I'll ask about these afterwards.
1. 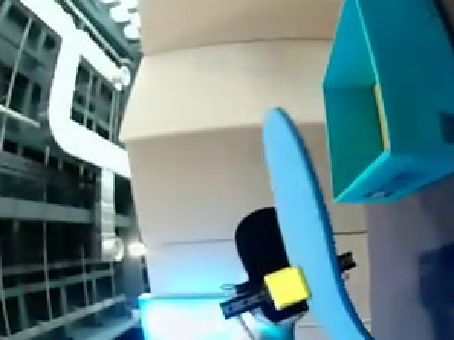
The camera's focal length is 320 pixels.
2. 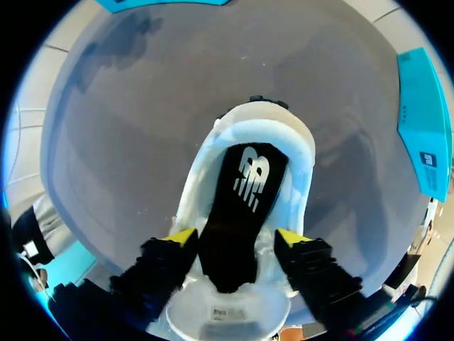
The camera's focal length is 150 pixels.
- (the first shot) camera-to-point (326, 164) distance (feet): 6
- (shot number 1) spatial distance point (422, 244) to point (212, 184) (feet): 5
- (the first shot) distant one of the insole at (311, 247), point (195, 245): point (195, 245)
